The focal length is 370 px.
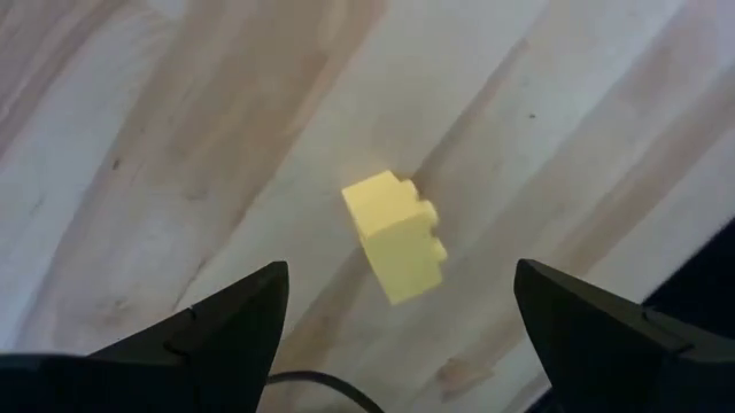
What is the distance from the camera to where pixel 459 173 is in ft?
0.475

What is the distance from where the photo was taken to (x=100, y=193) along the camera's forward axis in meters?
0.111

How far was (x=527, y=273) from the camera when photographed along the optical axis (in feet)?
0.327

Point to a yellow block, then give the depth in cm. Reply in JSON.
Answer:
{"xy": [395, 236], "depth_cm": 11.3}

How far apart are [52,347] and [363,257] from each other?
0.116m

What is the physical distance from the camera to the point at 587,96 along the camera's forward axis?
145mm

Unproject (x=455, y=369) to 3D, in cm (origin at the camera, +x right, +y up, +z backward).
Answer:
(4.8, -9.0, -20.8)

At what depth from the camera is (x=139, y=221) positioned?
118 millimetres

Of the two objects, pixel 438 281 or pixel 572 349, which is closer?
pixel 572 349

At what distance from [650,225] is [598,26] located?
0.118m

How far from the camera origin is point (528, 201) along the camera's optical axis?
6.38 inches

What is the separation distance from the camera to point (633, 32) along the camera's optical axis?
0.137 meters

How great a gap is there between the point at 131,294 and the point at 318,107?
0.304ft

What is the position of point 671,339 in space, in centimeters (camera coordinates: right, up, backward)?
(5.0, -2.2, -6.2)

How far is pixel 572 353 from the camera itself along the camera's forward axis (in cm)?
8.1

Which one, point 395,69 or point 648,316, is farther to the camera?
point 395,69

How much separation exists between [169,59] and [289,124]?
37 mm

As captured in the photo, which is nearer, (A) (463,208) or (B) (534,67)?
(B) (534,67)
